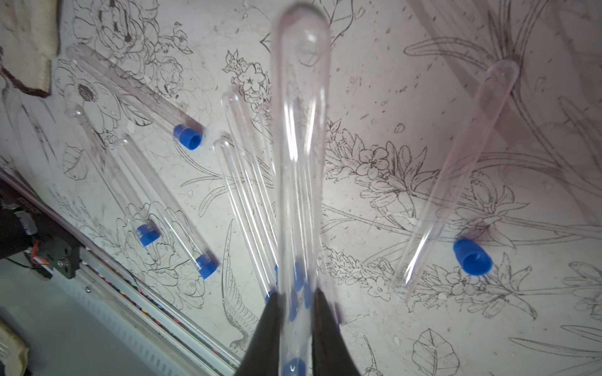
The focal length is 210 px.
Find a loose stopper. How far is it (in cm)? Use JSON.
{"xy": [471, 257], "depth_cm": 12.7}
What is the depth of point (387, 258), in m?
0.163
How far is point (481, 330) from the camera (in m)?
0.154
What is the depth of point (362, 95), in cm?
14.1
